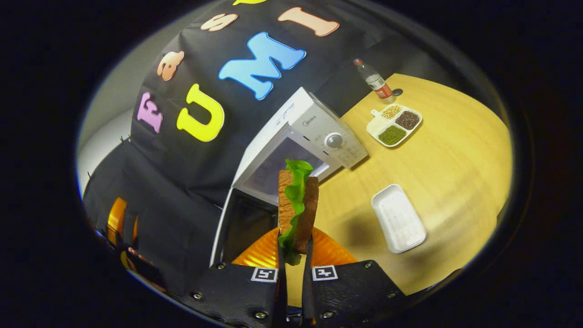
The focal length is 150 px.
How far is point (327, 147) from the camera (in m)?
0.35
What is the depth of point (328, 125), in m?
0.30
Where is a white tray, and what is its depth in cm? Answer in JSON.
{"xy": [401, 226], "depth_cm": 20.5}
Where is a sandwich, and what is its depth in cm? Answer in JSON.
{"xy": [300, 208], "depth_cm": 10.7}
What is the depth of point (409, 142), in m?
0.28
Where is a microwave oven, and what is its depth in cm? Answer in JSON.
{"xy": [304, 135], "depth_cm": 32.6}
